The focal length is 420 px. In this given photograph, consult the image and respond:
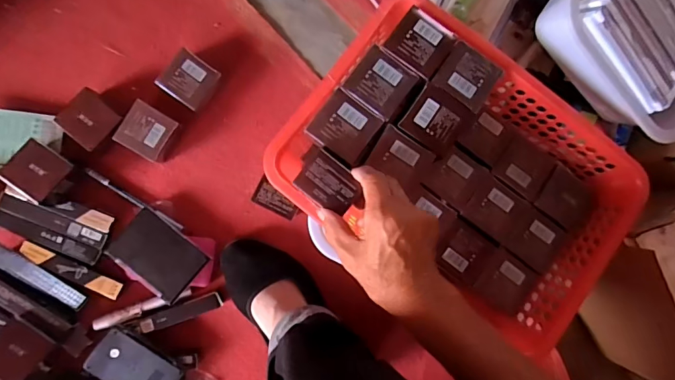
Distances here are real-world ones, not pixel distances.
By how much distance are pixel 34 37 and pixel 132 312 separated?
0.350 metres

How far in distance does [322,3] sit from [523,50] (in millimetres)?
253

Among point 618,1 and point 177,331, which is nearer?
point 618,1

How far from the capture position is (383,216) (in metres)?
0.312

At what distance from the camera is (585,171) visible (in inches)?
18.12

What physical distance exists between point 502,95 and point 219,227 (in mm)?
367

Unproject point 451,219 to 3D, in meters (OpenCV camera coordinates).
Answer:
(0.116, 0.030, 0.430)

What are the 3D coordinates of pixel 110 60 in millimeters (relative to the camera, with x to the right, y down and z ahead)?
(-280, -160, 513)

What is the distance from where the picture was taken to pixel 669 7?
1.329ft

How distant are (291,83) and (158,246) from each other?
0.258 m

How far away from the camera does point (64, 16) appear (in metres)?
0.504

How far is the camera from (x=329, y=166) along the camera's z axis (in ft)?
1.194

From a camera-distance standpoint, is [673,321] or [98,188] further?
[98,188]

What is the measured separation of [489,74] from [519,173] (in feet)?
0.361

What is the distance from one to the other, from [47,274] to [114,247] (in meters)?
0.077

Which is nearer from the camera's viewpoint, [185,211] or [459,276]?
[459,276]

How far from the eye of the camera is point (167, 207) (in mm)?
516

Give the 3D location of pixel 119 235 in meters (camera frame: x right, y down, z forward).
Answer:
(-0.259, 0.055, 0.497)

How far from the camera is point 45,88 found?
501 mm

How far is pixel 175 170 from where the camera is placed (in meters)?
0.524

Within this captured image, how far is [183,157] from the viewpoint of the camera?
52.5cm

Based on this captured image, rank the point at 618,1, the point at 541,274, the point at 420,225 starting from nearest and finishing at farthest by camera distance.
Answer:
the point at 420,225 < the point at 618,1 < the point at 541,274

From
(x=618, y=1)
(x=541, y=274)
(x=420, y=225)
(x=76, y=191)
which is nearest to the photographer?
(x=420, y=225)
